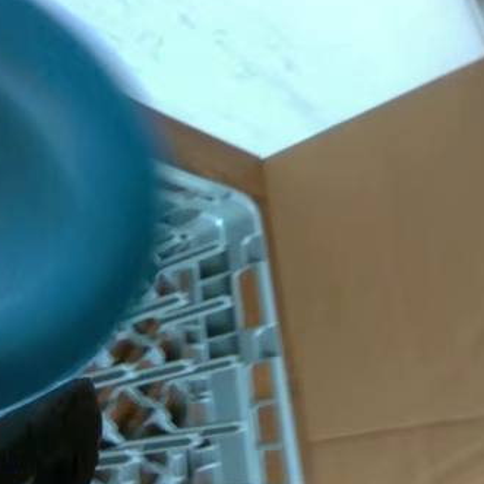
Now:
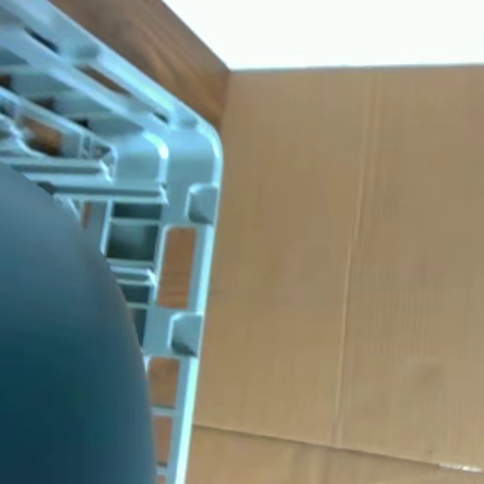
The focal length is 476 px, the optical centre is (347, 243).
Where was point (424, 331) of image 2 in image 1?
[469, 300]
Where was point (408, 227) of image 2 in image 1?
[429, 223]
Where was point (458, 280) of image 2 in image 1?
[482, 249]
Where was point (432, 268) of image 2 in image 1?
[458, 248]
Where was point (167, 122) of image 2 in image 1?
[212, 200]
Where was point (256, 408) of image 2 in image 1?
[358, 411]
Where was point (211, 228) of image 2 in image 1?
[264, 264]
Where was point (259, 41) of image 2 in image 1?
[273, 131]
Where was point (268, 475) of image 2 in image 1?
[384, 465]
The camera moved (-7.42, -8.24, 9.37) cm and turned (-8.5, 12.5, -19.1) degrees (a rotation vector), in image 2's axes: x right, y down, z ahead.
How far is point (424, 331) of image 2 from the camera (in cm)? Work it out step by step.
In image 1: (469, 300)
Lens distortion: small
With the camera's turn undone = (469, 300) rotated by (8.5, -12.5, 19.1) degrees = (351, 248)
Parallax in y = 248 - 331 = -83 px
Pixels from centre = 248 - 243 = 5 px
Depth = (focal length · move down - pixels from centre · move ahead) / parallax = (476 · (-8.24) - 5 · 9.37) / (-83) = (-3922.24 - 46.85) / (-83) = -3969.09 / (-83) = 47.8 cm
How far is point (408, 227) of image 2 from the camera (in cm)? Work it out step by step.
In image 1: (429, 223)
Lens distortion: small
With the camera's turn undone = (429, 223) rotated by (8.5, -12.5, 19.1) degrees = (340, 164)
Parallax in x = 340 - 408 = -68 px
Pixels from centre = 340 - 347 = -7 px
Depth = (focal length · move right - pixels from centre · move ahead) / parallax = (476 · (-7.42) - (-7) · 9.37) / (-68) = (-3531.92 - (-65.59)) / (-68) = -3466.33 / (-68) = 51.0 cm
